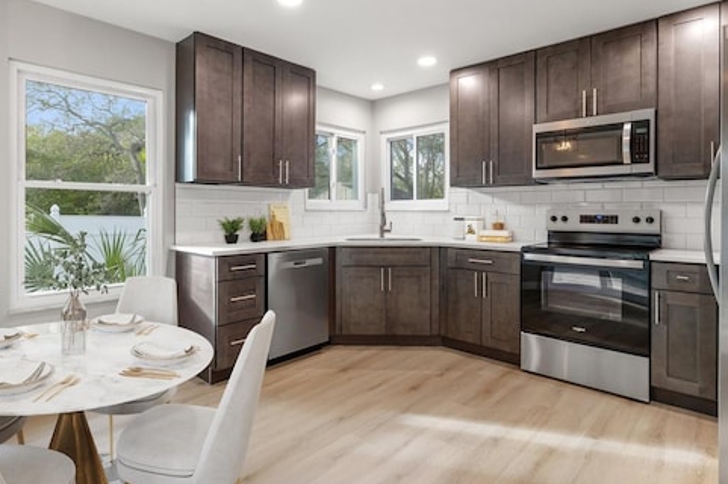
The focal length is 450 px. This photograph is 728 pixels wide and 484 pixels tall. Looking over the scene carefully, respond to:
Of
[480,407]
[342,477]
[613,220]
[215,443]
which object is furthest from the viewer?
[613,220]

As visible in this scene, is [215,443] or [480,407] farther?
[480,407]

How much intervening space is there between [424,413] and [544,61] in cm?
283

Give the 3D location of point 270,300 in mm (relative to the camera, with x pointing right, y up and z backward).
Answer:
(-736, -449, -3501)

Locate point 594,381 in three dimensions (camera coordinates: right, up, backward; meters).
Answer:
(1.58, -0.95, -3.16)

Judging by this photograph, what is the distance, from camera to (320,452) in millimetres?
2316

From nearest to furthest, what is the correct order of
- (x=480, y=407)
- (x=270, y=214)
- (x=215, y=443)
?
1. (x=215, y=443)
2. (x=480, y=407)
3. (x=270, y=214)

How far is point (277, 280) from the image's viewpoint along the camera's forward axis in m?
3.54

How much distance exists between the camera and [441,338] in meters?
4.10

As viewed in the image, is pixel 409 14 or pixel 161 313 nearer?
pixel 161 313

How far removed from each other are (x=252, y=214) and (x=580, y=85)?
2918 millimetres

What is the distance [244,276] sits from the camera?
3.31 m

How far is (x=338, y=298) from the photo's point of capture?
13.4ft

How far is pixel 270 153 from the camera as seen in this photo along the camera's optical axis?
3.81 m

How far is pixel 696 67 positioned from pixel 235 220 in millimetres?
3549

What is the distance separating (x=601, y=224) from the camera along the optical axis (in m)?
3.55

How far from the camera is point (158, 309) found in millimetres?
2415

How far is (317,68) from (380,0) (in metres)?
1.44

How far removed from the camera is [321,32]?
325 cm

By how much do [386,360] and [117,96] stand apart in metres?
2.94

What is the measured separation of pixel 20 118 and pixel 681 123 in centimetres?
430

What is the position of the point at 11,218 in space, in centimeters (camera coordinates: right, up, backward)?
(-222, 15, -275)

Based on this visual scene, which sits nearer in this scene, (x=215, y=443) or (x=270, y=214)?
(x=215, y=443)
